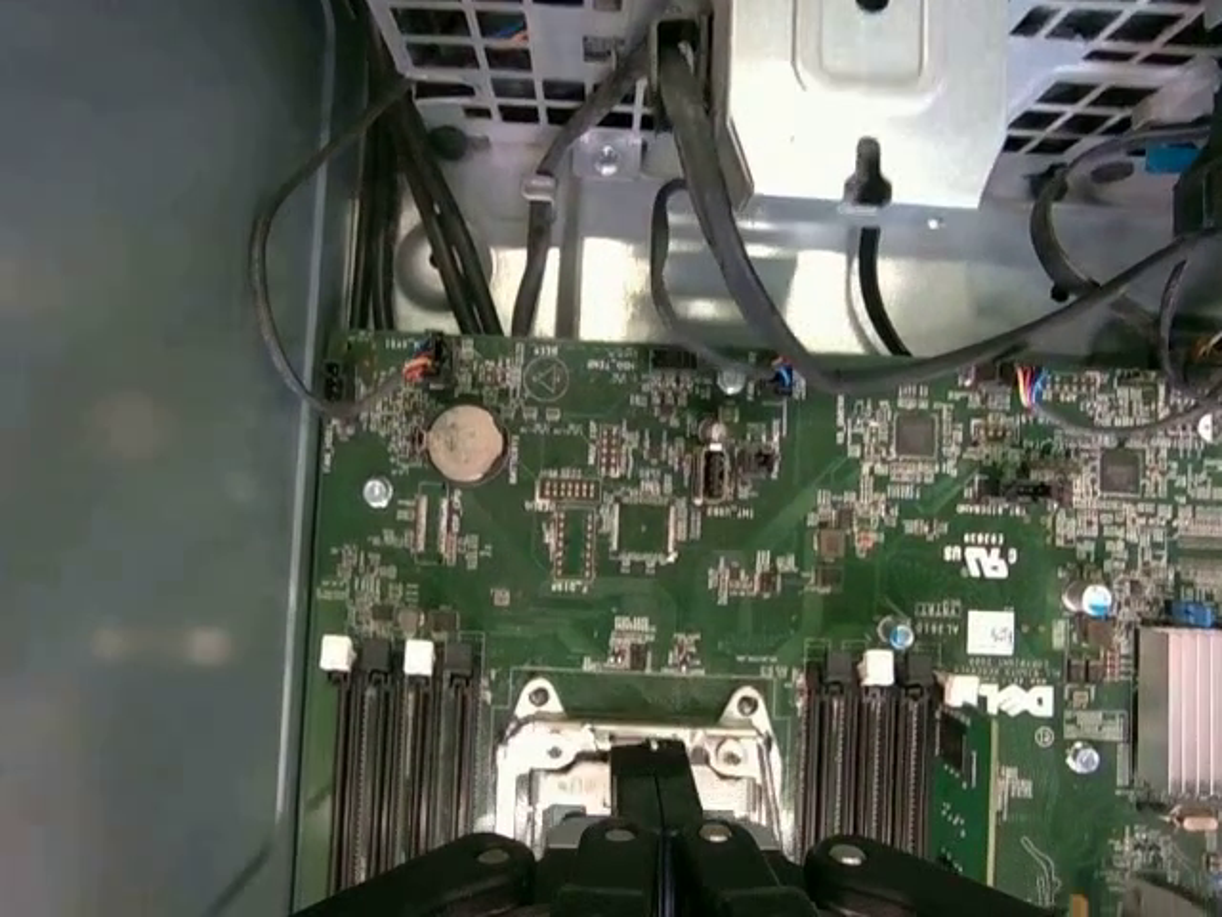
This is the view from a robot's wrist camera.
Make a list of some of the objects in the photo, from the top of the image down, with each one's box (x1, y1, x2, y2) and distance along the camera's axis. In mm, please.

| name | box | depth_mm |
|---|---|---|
| silver heat sink | [714, 0, 1010, 208] | 128 |
| perforated metal drive cage | [370, 0, 1222, 157] | 177 |
| black cable | [510, 42, 651, 336] | 177 |
| black cable | [659, 48, 1199, 395] | 140 |
| black cable | [1029, 124, 1209, 294] | 198 |
| black cable | [857, 227, 913, 357] | 216 |
| green motherboard | [296, 334, 1222, 917] | 206 |
| silver heat sink | [1136, 629, 1222, 799] | 195 |
| black memory slot | [426, 642, 477, 848] | 197 |
| black memory slot | [888, 657, 936, 858] | 199 |
| black memory slot | [328, 676, 359, 894] | 197 |
| black memory slot | [348, 678, 384, 885] | 198 |
| black memory slot | [405, 682, 437, 858] | 199 |
| black memory slot | [853, 688, 897, 842] | 200 |

